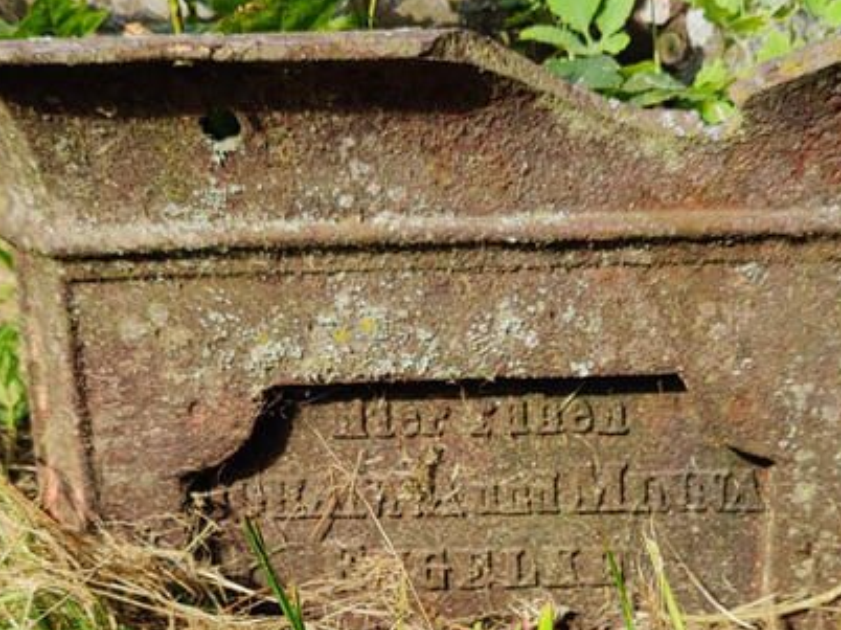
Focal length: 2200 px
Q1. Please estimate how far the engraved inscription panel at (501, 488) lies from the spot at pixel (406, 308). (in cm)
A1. 10.8 centimetres

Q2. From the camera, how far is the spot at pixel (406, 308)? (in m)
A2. 1.039 metres

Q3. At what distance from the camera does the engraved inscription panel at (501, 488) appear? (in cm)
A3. 108.9 centimetres

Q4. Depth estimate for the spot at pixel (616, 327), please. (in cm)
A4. 104.6 centimetres

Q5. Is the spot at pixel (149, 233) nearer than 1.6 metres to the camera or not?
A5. Yes

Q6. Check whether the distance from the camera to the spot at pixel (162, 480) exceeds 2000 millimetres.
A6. No

